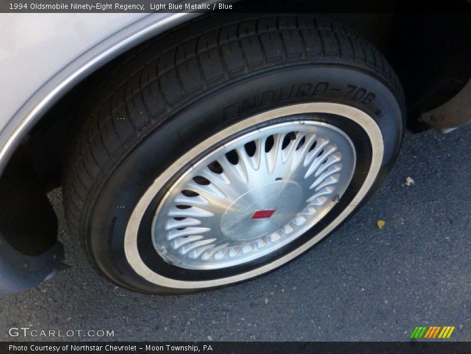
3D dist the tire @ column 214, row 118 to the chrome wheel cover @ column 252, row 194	0.2 metres
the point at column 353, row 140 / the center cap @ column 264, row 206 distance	0.2 metres
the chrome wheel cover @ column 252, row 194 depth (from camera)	1.2 metres
